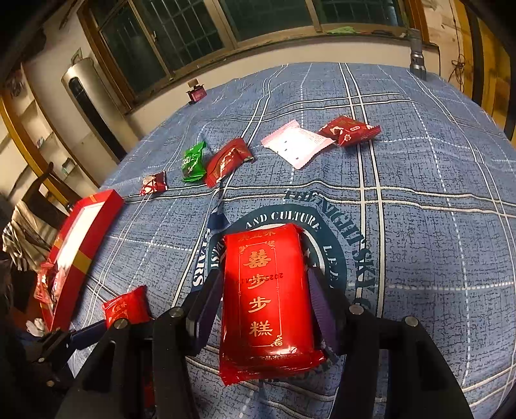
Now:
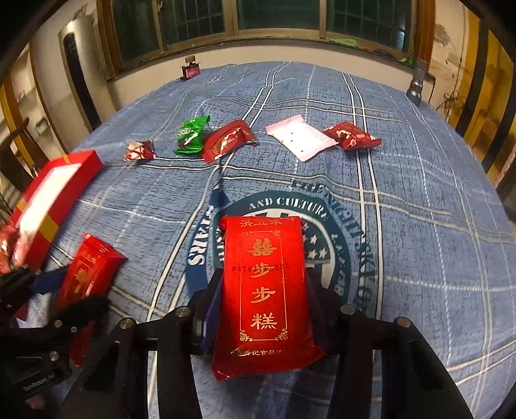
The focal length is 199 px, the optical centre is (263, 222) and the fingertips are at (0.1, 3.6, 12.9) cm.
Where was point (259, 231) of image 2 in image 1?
[255, 244]
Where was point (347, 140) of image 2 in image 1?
[341, 136]
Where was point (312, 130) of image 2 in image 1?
[306, 133]
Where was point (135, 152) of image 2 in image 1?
[148, 187]
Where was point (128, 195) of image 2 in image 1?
[146, 227]
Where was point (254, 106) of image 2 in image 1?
[253, 120]
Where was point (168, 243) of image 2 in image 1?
[179, 270]
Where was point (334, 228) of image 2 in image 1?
[328, 237]
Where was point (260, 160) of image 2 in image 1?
[257, 176]
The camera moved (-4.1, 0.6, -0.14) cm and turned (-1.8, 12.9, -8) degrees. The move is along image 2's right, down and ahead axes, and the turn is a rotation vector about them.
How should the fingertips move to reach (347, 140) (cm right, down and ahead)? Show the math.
In image 1: (341, 136)
Lens distortion: significant, but it mostly cancels in the depth
Corrected for the turn = (341, 136) rotated by (1.8, -12.9, 8) degrees = (304, 143)
Parallax in x = 304 − 347 = -43 px
Pixels from centre = 304 − 263 = 41 px
Depth = (focal length × move right − pixels from centre × move ahead) / parallax = (199 × (-4.1) − 41 × (-0.14)) / (-43) = (-815.9 − (-5.74)) / (-43) = -810.16 / (-43) = 18.8 cm
Right of the camera ≈ 9.1 cm
Down from the camera ≈ -8.9 cm
Offset = (right, down, depth) − fingertips = (9.1, -8.9, 18.8) − (0.1, 3.6, 12.9) = (9.0, -12.5, 5.9) cm
Between the fingers? no
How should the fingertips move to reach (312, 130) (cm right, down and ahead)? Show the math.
In image 1: (306, 133)
Lens distortion: significant, but it mostly cancels in the depth
Corrected for the turn = (306, 133) rotated by (1.8, -12.9, 8) degrees = (273, 132)
Parallax in x = 273 − 312 = -39 px
Pixels from centre = 273 − 263 = 10 px
Depth = (focal length × move right − pixels from centre × move ahead) / parallax = (199 × (-4.1) − 10 × (-0.14)) / (-39) = (-815.9 − (-1.4)) / (-39) = -814.5 / (-39) = 20.9 cm
Right of the camera ≈ 5.7 cm
Down from the camera ≈ -10.7 cm
Offset = (right, down, depth) − fingertips = (5.7, -10.7, 20.9) − (0.1, 3.6, 12.9) = (5.6, -14.3, 8.0) cm
Between the fingers? no
